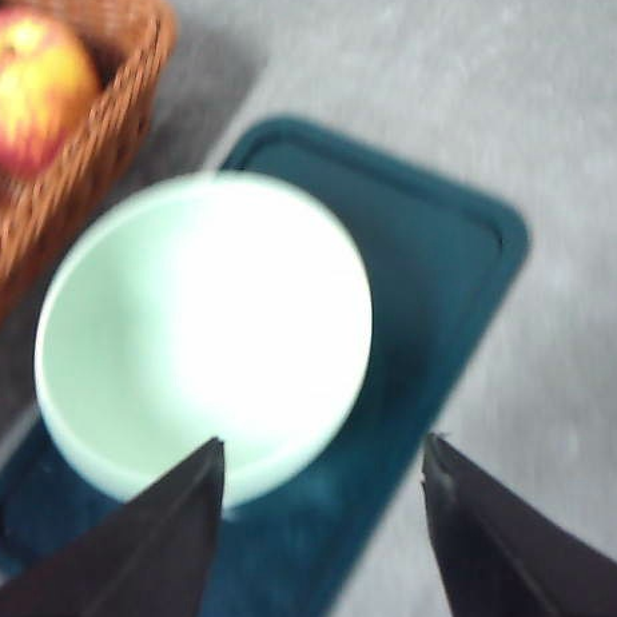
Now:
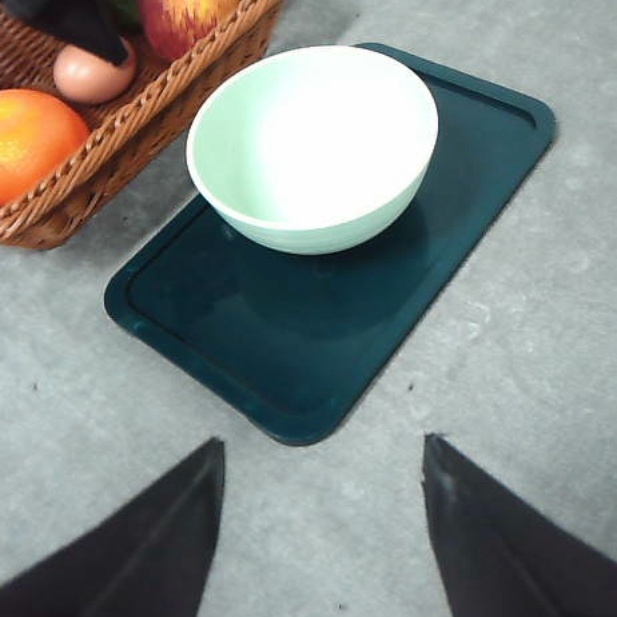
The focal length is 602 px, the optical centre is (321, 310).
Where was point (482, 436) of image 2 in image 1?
out of view
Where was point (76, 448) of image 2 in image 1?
out of view
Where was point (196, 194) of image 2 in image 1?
hidden
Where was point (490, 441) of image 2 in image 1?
out of view
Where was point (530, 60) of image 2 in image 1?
[492, 129]
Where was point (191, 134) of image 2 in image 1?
[40, 339]
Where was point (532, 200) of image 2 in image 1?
[503, 349]
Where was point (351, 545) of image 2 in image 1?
out of view
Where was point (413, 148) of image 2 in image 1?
[343, 327]
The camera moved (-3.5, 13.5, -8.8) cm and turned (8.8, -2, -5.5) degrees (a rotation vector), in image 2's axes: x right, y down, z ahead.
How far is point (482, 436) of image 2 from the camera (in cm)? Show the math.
Match in image 1: out of view, so can't triangulate
Depth ≈ 29.1 cm
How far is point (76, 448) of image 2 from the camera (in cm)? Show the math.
Match in image 1: out of view, so can't triangulate
Depth ≈ 31.3 cm
